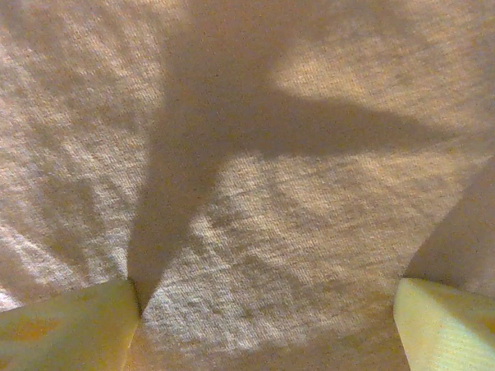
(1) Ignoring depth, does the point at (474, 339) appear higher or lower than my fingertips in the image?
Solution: lower
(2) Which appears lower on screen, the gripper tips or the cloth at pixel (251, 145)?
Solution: the gripper tips
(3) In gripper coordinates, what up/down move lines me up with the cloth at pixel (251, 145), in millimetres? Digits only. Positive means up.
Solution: 42
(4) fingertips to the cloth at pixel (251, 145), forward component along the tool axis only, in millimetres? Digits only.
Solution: 11
